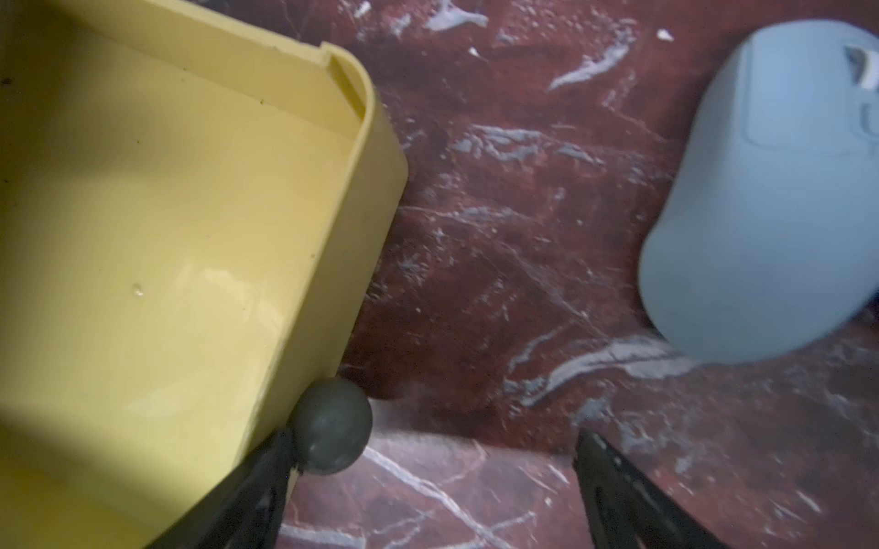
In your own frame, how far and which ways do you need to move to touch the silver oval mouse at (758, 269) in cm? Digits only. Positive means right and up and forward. [+9.8, +4.7, +2.1]
